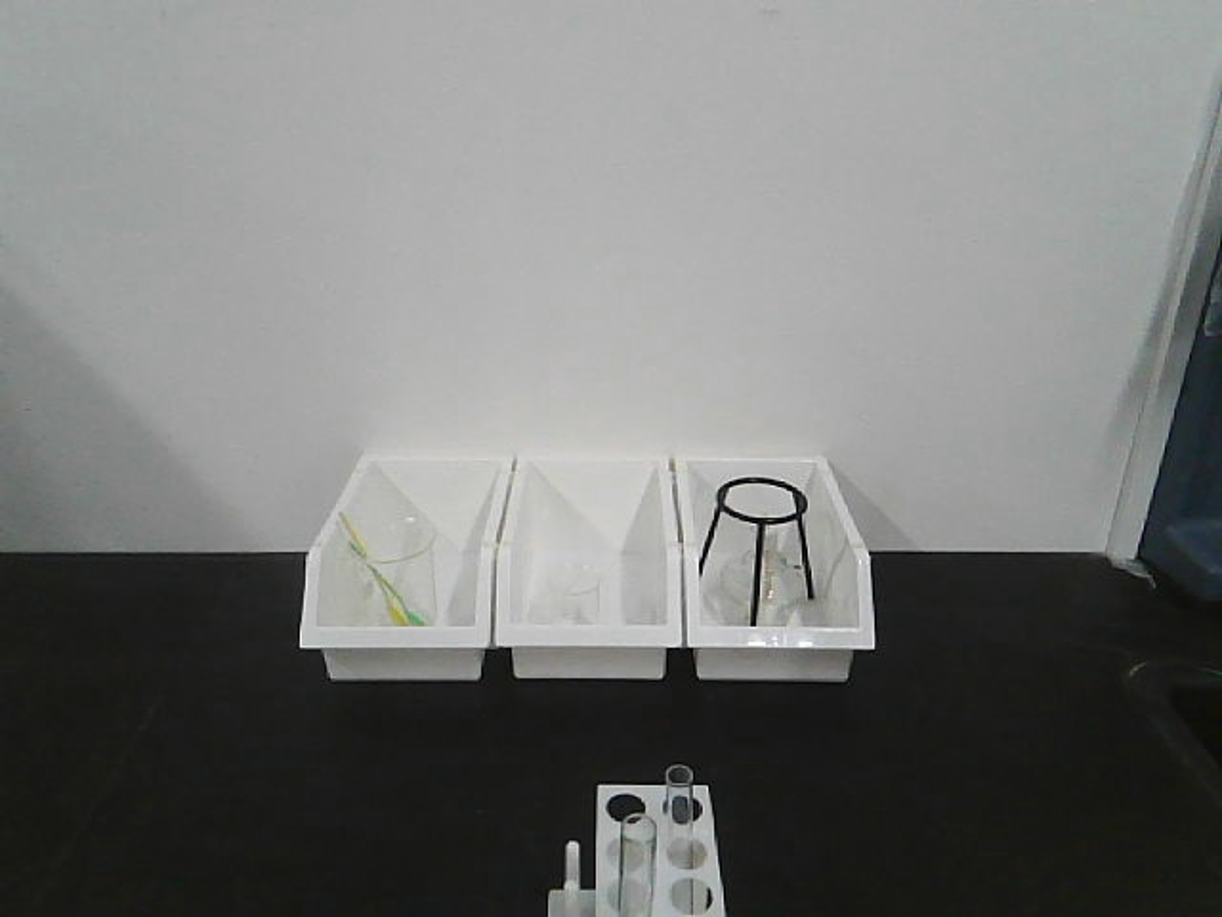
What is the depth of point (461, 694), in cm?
80.5
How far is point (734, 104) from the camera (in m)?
0.822
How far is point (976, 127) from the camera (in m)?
0.831
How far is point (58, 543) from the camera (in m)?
0.994
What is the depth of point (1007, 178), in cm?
85.1
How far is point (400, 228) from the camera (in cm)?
86.3
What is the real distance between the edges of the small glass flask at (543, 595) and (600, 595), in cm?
5.7
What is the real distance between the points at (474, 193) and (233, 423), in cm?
34.2
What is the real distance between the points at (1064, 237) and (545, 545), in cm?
58.2
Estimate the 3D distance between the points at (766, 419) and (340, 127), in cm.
48.1
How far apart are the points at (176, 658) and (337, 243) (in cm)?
40.3
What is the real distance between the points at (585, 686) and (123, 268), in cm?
57.8
